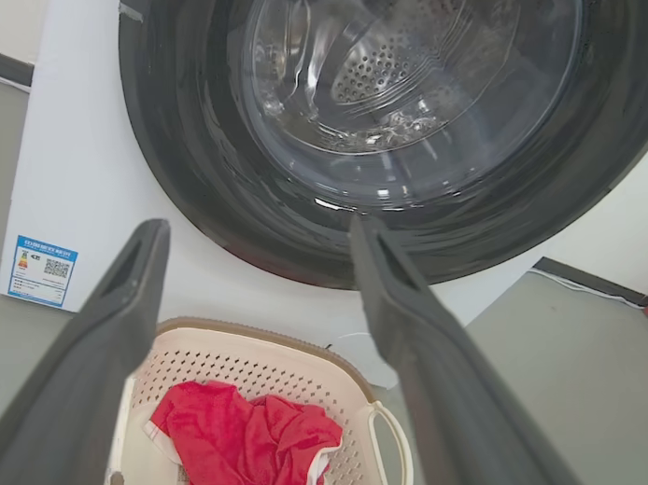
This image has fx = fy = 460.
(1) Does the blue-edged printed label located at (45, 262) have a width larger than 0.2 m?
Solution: no
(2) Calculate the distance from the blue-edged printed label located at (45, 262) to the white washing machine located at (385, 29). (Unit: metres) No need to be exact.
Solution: Around 0.52 m, point to point.
